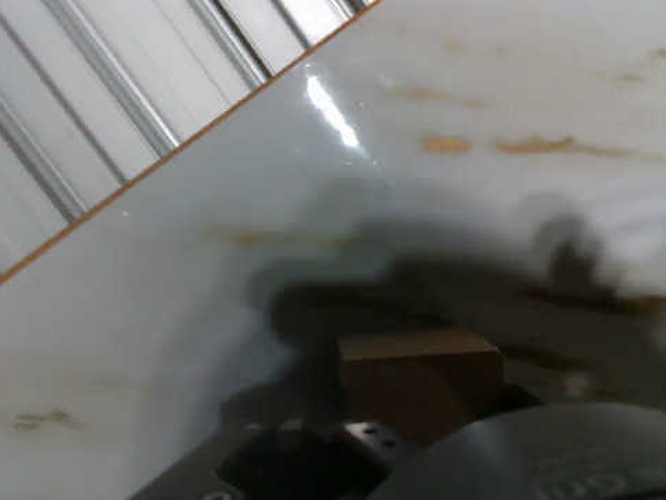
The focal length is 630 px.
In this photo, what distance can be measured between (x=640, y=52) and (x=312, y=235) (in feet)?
0.477

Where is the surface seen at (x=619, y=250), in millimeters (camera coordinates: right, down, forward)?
(115, 0, 255)

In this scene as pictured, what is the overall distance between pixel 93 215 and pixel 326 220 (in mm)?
93

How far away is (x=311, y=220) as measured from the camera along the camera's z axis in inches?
9.85

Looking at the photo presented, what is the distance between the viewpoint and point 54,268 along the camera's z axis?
25.0cm

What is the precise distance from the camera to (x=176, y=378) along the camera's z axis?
256 mm

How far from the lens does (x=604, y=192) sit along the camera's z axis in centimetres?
25.3

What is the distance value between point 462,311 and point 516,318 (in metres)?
0.022

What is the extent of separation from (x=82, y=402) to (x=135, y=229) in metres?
0.075

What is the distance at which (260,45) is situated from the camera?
245mm

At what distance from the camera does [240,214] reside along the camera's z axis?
249 mm

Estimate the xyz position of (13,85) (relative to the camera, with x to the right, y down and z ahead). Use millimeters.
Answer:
(-125, -64, 242)

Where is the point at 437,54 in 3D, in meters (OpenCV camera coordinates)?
(0.041, -0.076, 0.245)

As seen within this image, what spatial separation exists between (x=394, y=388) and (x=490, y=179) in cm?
10.7

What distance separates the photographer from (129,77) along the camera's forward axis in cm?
24.4

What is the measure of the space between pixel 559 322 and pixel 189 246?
0.153 meters

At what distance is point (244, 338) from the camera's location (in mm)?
255

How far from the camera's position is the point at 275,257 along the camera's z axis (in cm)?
25.1
